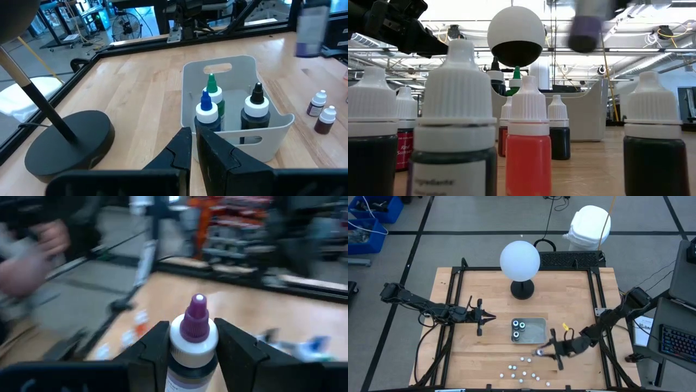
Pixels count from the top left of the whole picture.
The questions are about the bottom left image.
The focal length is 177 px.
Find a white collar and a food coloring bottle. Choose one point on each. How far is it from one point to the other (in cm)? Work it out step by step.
White collar: pixel (193, 344), depth ~ 9.0 cm
Food coloring bottle: pixel (194, 329), depth ~ 8.7 cm
Offset across the image ~ 0.8 cm
Depth offset = 9.0 - 8.7 = 0.3 cm
Total distance = sqrt(offset across the image**2 + depth offset**2) = sqrt(0.8**2 + 0.3**2) = 0.9 cm
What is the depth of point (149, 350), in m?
0.07
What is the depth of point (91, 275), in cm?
199.1
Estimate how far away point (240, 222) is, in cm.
201.6
